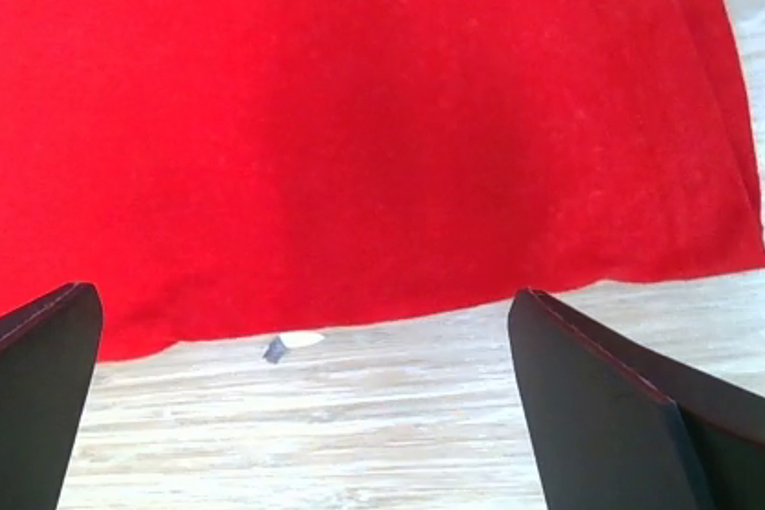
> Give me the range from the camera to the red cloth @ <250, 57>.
24.9 cm
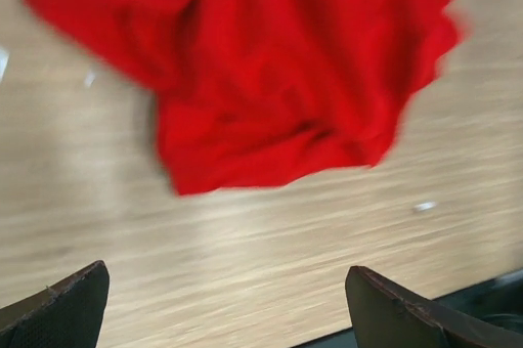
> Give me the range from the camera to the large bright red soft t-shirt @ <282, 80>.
22.6 cm
